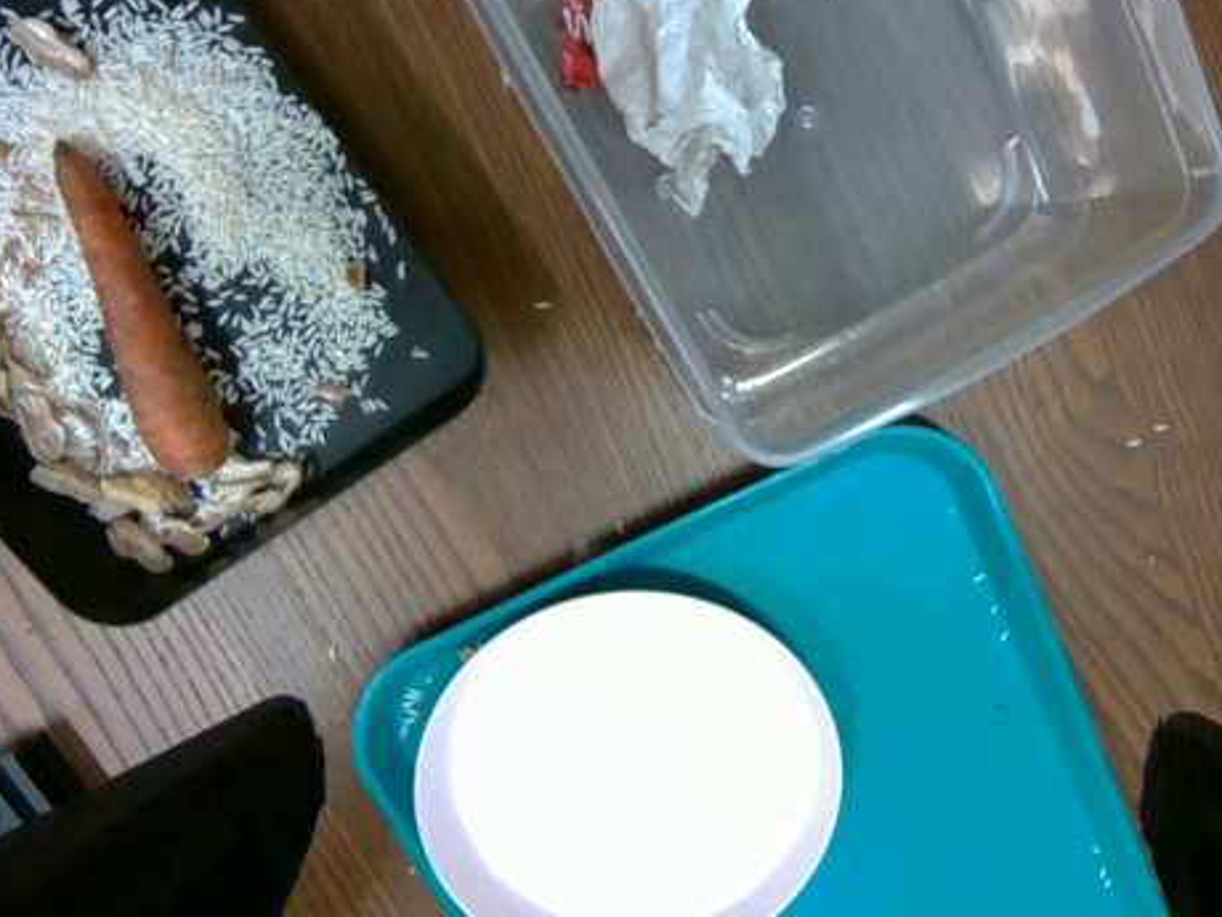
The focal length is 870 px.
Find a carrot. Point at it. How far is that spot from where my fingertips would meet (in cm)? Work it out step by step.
Where the fingertips would meet: at (728, 747), depth ≈ 9.5 cm
Carrot: at (168, 389), depth ≈ 31.2 cm
Forward = object depth - fingertip depth = 31.2 - 9.5 = 21.7 cm
Right of the fingertips ≈ -20.7 cm
Down from the fingertips ≈ -5.3 cm
Distance = √(forward² + right² + down²) = √(21.7² + (-20.7)² + (-5.3)²) = 30.5 cm
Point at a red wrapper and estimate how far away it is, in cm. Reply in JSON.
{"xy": [588, 57], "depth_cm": 31.4}
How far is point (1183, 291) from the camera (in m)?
0.391
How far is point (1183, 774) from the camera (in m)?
0.088
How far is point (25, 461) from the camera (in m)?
0.333
